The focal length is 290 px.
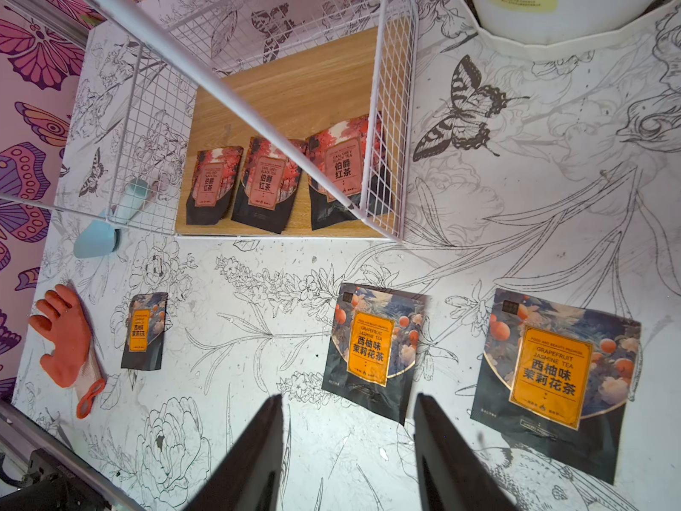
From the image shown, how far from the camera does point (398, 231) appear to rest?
24.3 centimetres

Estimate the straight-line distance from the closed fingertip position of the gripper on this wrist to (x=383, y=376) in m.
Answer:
0.15

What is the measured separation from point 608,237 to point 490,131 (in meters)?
0.11

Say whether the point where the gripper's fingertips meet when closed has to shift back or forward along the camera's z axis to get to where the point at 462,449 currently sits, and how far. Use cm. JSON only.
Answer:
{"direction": "back", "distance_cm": 2.6}

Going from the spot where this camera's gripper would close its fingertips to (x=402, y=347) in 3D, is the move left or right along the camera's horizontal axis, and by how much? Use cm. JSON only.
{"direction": "right", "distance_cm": 4.7}

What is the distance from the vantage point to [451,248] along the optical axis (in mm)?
227

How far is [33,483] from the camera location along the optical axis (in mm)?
434

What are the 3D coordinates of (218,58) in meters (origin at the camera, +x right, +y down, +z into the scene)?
(-0.169, -0.255, 0.399)

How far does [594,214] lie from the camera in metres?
0.19

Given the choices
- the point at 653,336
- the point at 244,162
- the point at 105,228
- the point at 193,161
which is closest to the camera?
the point at 653,336

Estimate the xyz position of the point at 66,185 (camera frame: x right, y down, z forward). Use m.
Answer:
(-0.530, -0.127, 0.567)

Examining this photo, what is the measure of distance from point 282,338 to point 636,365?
26.7 centimetres

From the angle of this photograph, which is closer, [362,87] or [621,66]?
[621,66]

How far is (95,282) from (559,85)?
0.64m

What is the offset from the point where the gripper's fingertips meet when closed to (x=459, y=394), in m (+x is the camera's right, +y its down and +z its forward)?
(0.085, 0.047, 0.117)

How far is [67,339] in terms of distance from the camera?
458 mm

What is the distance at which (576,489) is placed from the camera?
0.578 ft

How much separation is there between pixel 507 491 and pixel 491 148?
0.748 ft

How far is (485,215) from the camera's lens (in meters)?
0.22

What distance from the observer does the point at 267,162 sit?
1.001 feet

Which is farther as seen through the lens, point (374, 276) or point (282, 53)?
point (282, 53)

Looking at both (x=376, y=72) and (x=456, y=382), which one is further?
(x=456, y=382)

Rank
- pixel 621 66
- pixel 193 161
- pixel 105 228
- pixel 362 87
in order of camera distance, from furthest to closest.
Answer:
pixel 105 228, pixel 193 161, pixel 362 87, pixel 621 66

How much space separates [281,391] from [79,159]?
0.59 metres

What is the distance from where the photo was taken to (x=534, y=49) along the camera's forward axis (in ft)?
0.67

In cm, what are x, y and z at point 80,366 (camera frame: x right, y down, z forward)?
(-38.3, 15.2, 43.7)

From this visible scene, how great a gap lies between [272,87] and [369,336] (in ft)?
0.91
